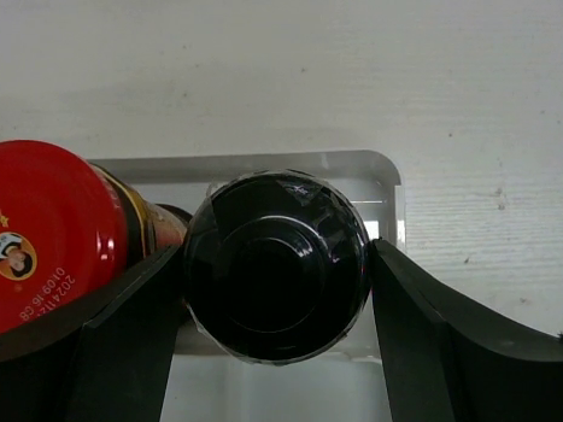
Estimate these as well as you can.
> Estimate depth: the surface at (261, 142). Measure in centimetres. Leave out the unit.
27.5
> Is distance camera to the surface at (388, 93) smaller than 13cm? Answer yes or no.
no
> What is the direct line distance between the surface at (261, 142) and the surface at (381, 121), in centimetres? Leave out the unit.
7.1
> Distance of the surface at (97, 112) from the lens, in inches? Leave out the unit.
11.4
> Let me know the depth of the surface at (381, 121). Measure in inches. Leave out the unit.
10.6
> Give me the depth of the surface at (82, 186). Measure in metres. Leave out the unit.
0.135
